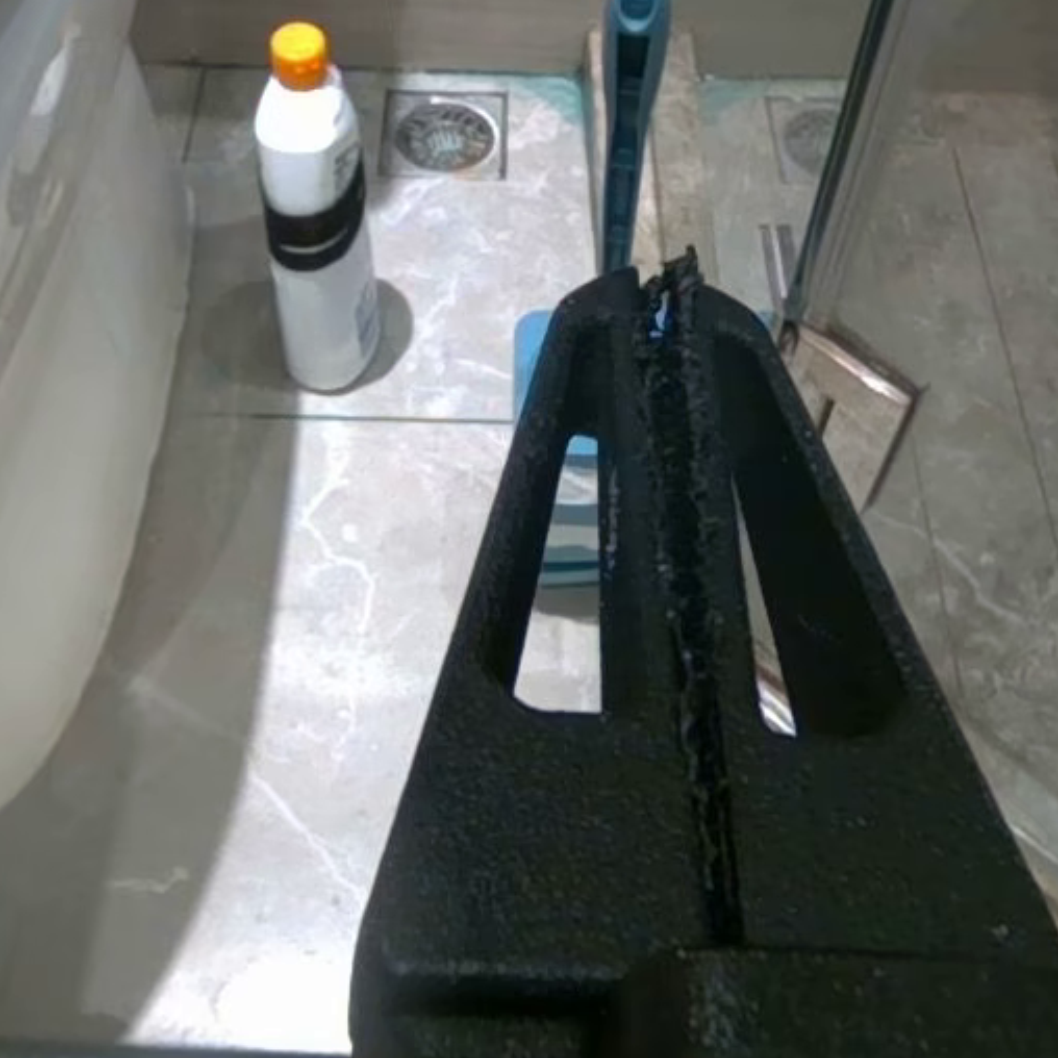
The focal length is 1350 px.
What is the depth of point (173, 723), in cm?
70.8
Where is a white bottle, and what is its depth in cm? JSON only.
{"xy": [307, 117], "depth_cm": 69.9}
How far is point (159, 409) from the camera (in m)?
0.81
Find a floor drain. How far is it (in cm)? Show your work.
Pixel: (444, 144)
Edge pixels: (387, 132), (501, 137)
Span in the image = √((501 − 387)² + (137 − 132)²) = 114 px
Physical span ≈ 8.1 cm
Depth = focal length × physical span ÷ span in the image = 1350 × 8.1 ÷ 114 = 95.9 cm
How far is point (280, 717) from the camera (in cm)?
71.5
